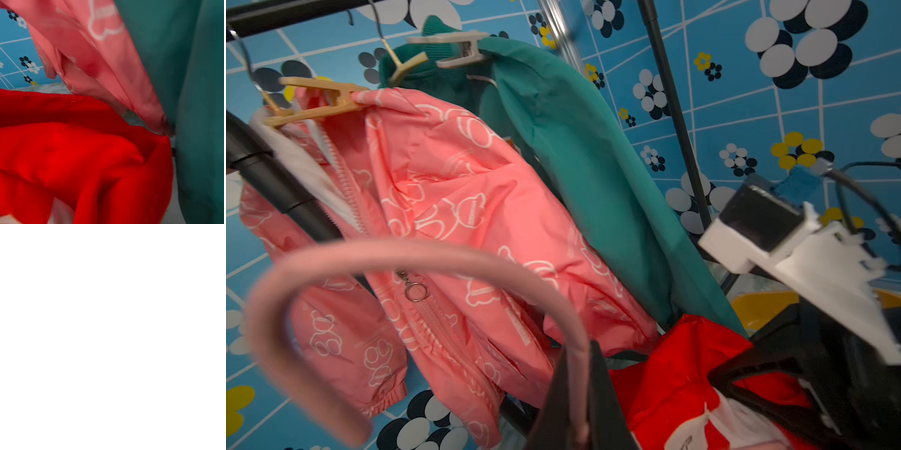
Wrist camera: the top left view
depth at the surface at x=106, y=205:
79 millimeters
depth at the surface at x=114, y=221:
73 millimeters
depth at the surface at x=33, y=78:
713 millimeters
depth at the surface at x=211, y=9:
55 millimeters
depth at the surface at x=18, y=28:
558 millimeters
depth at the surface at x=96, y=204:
80 millimeters
